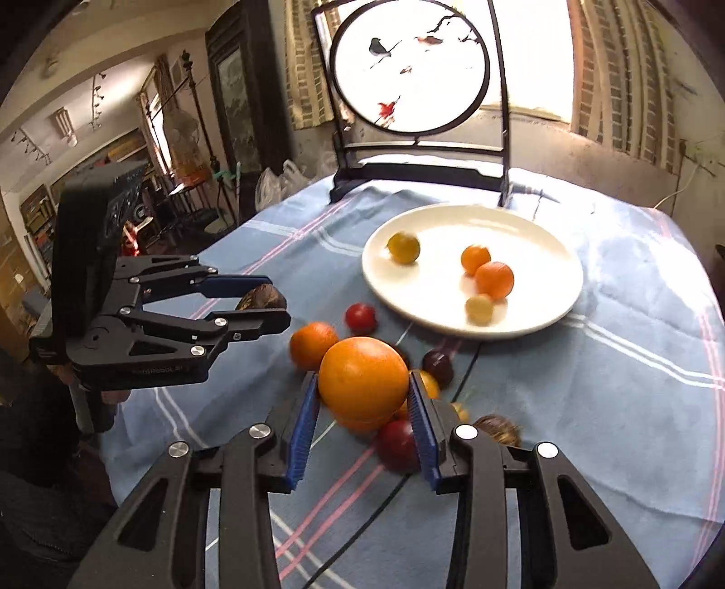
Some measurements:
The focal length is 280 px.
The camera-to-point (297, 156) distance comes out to 60.5 inches.
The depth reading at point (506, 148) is 14.2 inches.
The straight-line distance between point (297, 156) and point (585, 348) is 70.1 inches.
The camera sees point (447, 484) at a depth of 2.5 inches.
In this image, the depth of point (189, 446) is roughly 2.5 inches.
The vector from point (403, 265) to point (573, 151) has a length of 39.2 inches.
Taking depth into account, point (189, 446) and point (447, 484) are 3.0 inches apart.
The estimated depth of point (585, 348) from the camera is 8.1 inches.
